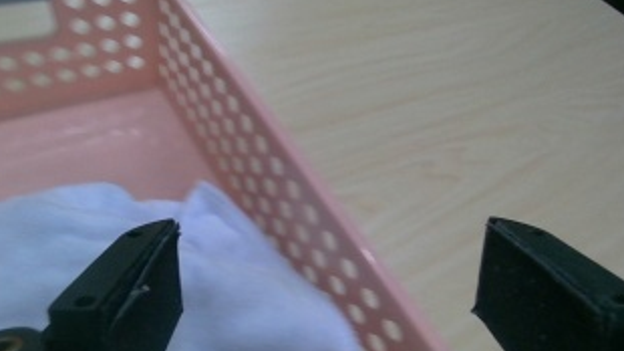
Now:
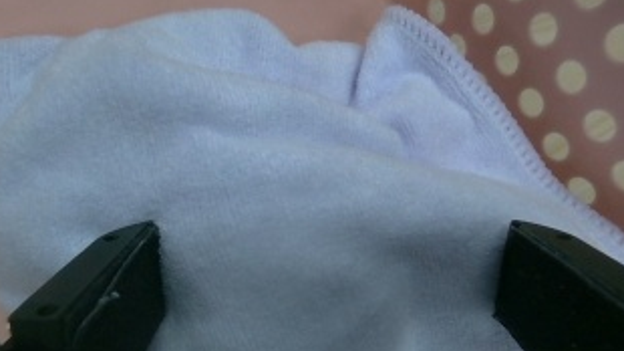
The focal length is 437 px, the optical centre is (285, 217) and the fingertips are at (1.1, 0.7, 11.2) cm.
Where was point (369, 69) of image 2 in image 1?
[183, 214]
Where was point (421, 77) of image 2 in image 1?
[213, 216]
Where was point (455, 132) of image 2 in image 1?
[231, 244]
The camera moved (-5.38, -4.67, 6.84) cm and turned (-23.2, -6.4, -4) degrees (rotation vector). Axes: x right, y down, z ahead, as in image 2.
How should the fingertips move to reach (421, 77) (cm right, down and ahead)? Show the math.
Same point in image 1: (213, 216)
Lens distortion: small
With the camera's turn undone = (213, 216) rotated by (23.2, 6.4, 4) degrees = (266, 26)
Disparity in x = 266 - 421 = -155 px
Pixels from centre = 266 - 285 = -19 px
Depth = (focal length * move right - pixels from centre * move ahead) / disparity = (437 * (-5.38) - (-19) * 6.84) / (-155) = (-2351.06 - (-129.96)) / (-155) = -2221.1 / (-155) = 14.3 cm
Right of the camera = (x - centre x) * depth / focal length = (421 - 285) * 14.3 / 437 = 4.5 cm
Down from the camera = (y - centre y) * depth / focal length = (77 - 217) * 14.3 / 437 = -4.6 cm
Offset = (right, down, depth) - fingertips = (4.5, -4.6, 14.3) - (1.1, 0.7, 11.2) = (3.4, -5.3, 3.1) cm
Between the fingers? no
